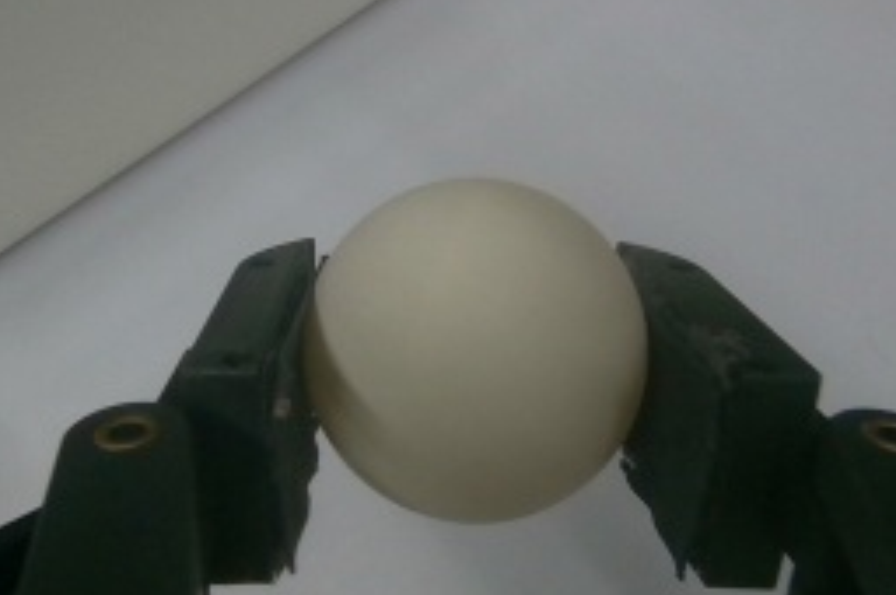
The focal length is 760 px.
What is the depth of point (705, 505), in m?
0.07
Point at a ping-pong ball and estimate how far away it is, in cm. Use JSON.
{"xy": [474, 425], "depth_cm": 7.9}
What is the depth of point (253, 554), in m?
0.08
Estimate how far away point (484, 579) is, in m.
0.19
